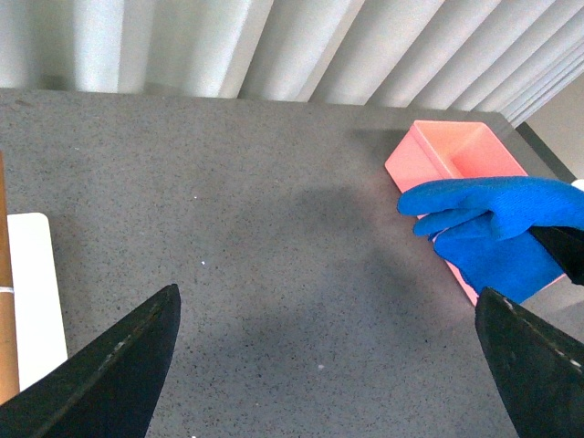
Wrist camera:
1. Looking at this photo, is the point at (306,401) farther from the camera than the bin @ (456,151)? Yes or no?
No
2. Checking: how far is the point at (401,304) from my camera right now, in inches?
It's about 20.2 in away.
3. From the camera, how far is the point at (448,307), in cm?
The camera is 54.9 cm from the point at (448,307).
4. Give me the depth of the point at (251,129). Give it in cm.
59.3 cm, roughly.
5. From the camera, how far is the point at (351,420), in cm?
38.8 cm.
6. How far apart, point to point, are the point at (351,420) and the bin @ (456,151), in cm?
About 58.6 cm.
